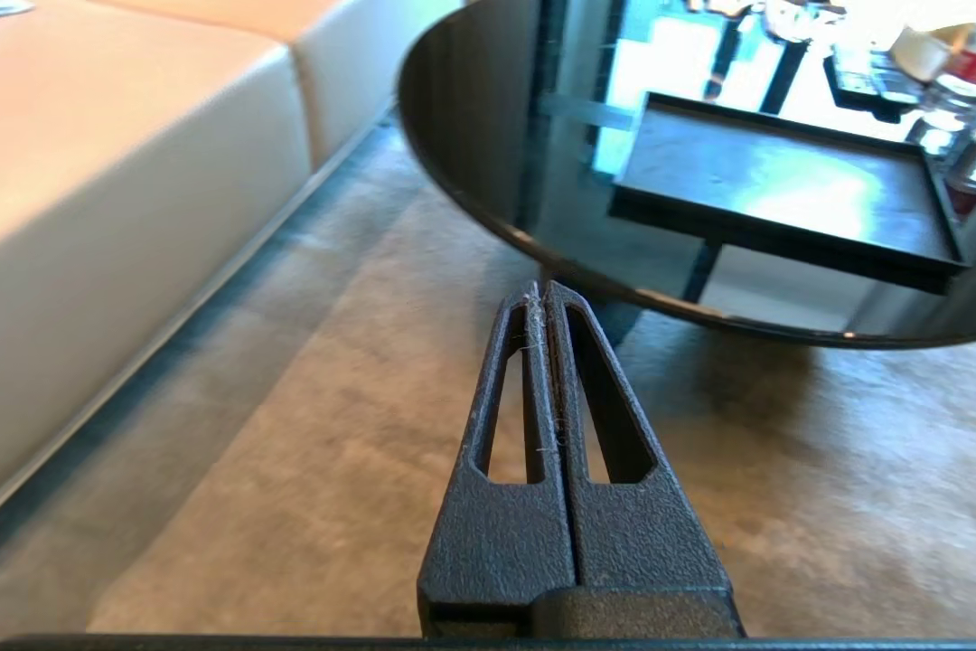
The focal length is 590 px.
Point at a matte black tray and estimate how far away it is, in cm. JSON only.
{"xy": [826, 197], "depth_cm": 65.5}
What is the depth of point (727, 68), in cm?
89.1
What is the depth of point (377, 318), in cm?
110.5
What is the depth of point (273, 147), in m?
1.005
